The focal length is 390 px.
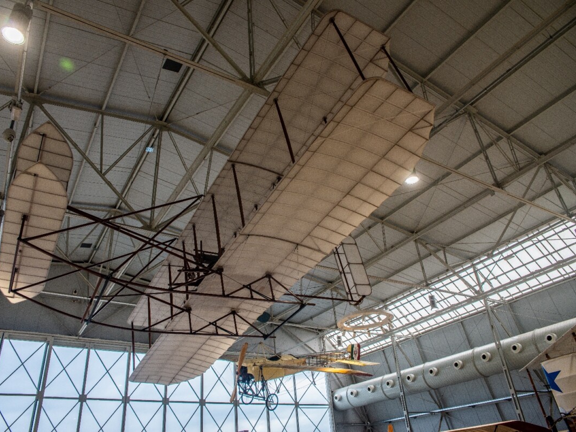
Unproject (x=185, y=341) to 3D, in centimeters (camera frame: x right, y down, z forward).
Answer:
(-358, 435, 1359)

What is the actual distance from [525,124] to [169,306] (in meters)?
15.2

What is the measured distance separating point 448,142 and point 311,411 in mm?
24787

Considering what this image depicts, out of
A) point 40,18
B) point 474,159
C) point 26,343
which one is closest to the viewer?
point 40,18

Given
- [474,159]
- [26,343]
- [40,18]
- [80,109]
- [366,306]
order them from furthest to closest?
[366,306], [26,343], [474,159], [80,109], [40,18]

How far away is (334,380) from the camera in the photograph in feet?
114

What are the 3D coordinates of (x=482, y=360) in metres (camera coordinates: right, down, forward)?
(11.66, 8.64, 23.91)

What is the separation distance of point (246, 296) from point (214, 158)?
795cm

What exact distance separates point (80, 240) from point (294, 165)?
1993 cm

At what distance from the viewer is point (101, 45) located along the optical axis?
40.2 ft

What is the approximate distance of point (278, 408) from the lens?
3048cm

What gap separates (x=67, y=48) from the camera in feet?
39.7

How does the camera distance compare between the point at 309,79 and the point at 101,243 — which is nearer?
the point at 309,79

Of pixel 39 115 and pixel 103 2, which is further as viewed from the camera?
pixel 39 115

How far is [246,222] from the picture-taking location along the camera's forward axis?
8323 millimetres

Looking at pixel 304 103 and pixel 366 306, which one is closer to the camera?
pixel 304 103

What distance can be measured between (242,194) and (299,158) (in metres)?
2.68

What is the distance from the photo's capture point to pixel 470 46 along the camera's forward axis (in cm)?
1295

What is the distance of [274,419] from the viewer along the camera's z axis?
1164 inches

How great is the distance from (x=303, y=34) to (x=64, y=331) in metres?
22.4

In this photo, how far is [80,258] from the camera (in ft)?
80.5

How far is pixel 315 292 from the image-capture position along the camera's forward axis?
2908cm

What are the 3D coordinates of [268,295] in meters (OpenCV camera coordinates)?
(-0.57, 2.34, 11.58)
